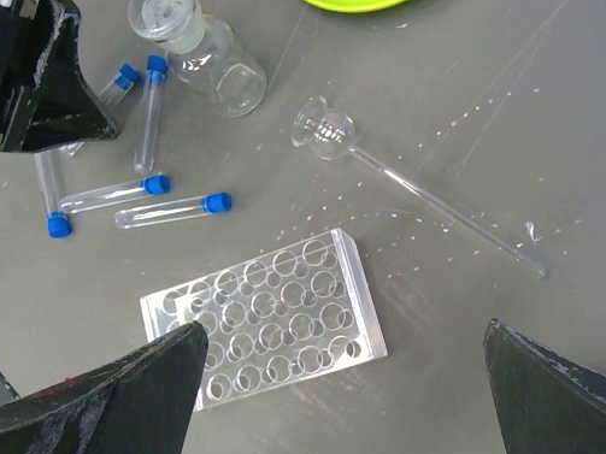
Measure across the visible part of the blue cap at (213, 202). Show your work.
Real size ≈ 2.0 cm
Endpoints: (201, 202), (231, 202)
Size in pixels = 231 - 201 = 30 px
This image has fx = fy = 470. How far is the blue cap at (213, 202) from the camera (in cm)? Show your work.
Depth = focal length * real size / size in pixels = 470 * 2.0 / 30 = 31.3 cm
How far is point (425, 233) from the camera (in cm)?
28.8
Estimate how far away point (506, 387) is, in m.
0.130
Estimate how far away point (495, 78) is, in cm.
29.2
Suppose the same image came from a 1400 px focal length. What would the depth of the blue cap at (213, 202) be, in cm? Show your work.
Depth = focal length * real size / size in pixels = 1400 * 2.0 / 30 = 93.3 cm
